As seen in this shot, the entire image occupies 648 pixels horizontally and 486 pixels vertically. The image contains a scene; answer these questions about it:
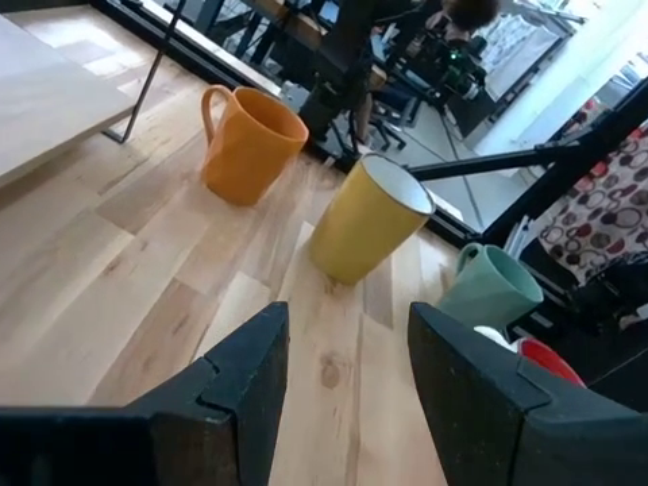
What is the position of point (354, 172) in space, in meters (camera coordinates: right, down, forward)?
(0.030, -0.071, 0.439)

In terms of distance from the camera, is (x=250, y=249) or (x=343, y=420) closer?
(x=343, y=420)

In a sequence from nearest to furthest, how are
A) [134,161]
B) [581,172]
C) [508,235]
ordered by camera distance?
1. [134,161]
2. [581,172]
3. [508,235]

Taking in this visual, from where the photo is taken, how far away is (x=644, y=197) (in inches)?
101.19

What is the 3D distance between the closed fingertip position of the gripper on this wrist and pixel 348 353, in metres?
0.31

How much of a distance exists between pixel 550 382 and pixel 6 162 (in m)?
0.33

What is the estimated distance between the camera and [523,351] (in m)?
0.38

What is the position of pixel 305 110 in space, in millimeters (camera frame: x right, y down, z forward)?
(-29, -206, 680)

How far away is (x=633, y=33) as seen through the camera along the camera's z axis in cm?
388.6

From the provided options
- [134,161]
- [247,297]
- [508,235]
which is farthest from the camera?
[508,235]

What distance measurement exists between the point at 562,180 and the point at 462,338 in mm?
702

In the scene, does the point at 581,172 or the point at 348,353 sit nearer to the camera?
the point at 348,353

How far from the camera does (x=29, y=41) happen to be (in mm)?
384

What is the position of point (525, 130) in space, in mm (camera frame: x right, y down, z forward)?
(1995, -1114, 4361)

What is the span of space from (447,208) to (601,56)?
4241 mm

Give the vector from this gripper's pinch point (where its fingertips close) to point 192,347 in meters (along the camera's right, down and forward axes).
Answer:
(-0.103, 0.055, 0.202)

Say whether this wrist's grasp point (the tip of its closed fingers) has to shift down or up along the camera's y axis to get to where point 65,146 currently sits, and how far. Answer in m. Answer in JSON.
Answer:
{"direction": "up", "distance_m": 0.093}

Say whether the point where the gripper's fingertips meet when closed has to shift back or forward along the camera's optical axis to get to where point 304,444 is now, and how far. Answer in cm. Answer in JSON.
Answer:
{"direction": "forward", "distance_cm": 19.7}

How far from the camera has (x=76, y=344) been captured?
264 millimetres

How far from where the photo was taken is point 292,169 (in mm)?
619

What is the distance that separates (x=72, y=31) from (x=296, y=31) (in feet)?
4.19

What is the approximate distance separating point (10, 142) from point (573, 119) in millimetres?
4758

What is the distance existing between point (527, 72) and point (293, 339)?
4.79 meters

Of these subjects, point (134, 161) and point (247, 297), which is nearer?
point (247, 297)

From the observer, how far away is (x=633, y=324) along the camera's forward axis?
2.43 m

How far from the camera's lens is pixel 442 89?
198.6 centimetres

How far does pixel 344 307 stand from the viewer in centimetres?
45.4
